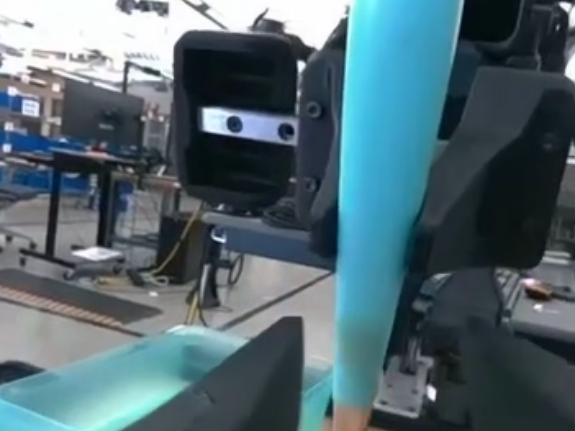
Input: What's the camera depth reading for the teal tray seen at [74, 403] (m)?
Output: Estimated at 0.457 meters.
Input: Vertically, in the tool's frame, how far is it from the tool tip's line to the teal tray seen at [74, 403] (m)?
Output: A correction of 0.229 meters down.
